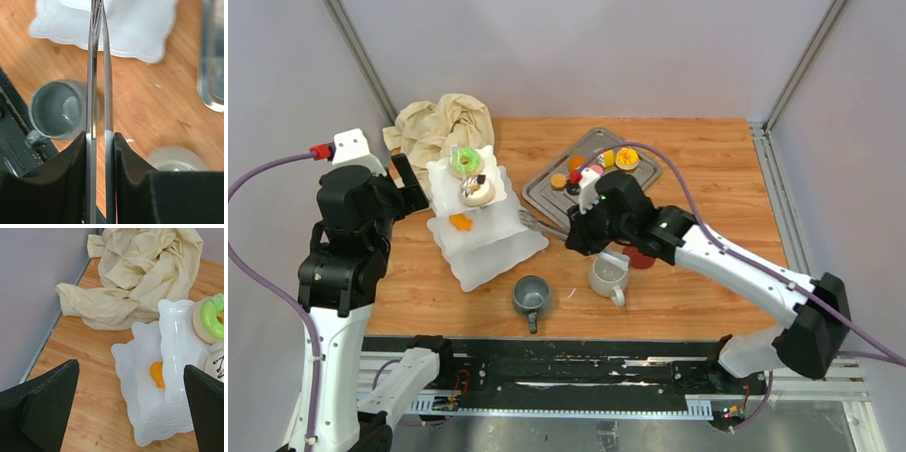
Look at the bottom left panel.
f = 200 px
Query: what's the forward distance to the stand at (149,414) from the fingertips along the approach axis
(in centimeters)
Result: The stand at (149,414) is 4.7 centimeters ahead.
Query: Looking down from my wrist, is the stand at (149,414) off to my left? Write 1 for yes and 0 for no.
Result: 0
